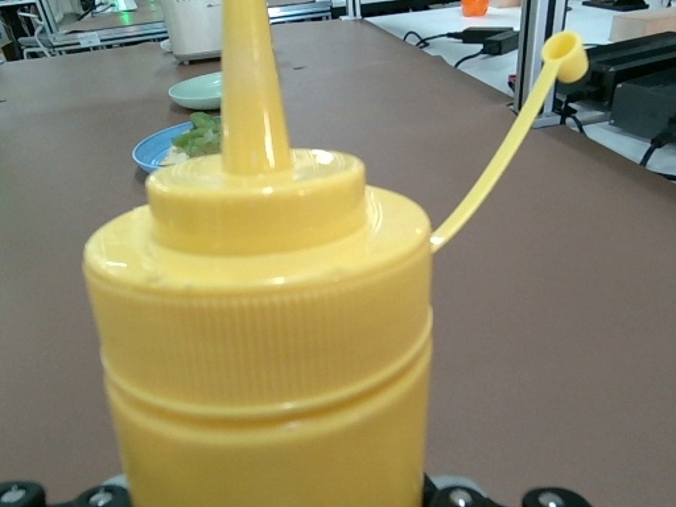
The vector from the blue plate at (157, 149) to the spot at (450, 50) has a length of 763 mm.
The estimated depth of the blue plate at (157, 149) from the camera is 676 mm.
From the lens, the spot at (450, 50) is about 1160 mm away.
Between the spot at (543, 395) and the spot at (495, 62), the one that comes first in depth is the spot at (543, 395).
